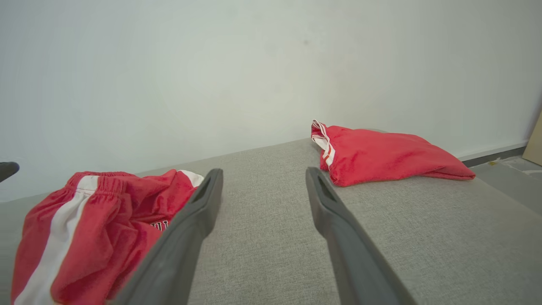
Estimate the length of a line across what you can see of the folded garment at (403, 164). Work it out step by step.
Real size: about 21.4 cm
Opposite edges: (321, 152), (475, 175)
Size in pixels = sqrt((475 - 321)^2 + (175 - 152)^2) = 156 px
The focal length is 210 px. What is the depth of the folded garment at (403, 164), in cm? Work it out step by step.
Distance from the camera = focal length * real size / size in pixels = 210 * 21.4 / 156 = 28.8 cm
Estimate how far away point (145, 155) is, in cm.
62.1
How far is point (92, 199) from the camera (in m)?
0.18
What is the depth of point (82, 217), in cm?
17.1
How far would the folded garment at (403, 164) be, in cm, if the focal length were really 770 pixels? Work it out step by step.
Distance from the camera = focal length * real size / size in pixels = 770 * 21.4 / 156 = 105.6 cm
